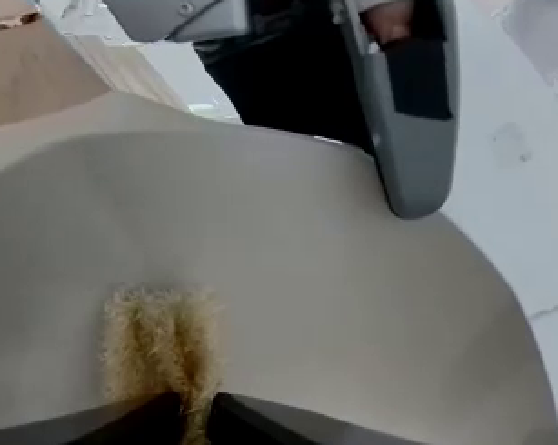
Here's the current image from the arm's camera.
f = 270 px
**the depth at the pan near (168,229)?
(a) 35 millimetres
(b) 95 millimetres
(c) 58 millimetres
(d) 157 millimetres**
b

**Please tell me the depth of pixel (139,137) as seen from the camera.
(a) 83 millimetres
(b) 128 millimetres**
a

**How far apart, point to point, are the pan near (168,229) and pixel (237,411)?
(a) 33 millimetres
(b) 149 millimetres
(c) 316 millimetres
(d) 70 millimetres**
d

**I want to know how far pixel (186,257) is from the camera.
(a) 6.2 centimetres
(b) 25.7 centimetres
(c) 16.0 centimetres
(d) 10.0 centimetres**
d

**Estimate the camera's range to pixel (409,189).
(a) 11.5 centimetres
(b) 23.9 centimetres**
a

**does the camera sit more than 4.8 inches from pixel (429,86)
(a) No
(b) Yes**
a

